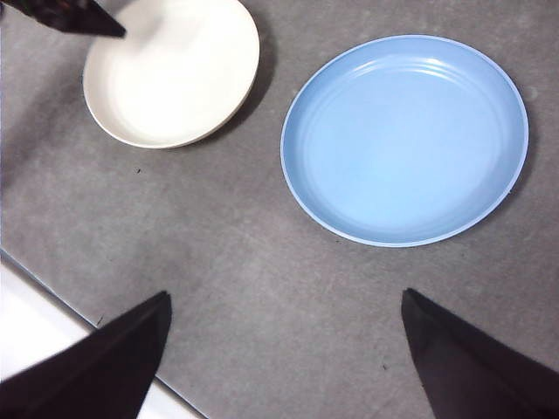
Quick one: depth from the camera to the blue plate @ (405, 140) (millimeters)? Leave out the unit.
350
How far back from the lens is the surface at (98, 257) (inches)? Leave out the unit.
16.0
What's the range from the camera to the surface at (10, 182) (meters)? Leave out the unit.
0.482
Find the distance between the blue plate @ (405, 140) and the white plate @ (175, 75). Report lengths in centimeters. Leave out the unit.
27.1
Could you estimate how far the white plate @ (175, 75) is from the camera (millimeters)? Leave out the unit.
453
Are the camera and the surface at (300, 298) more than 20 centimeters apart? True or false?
true
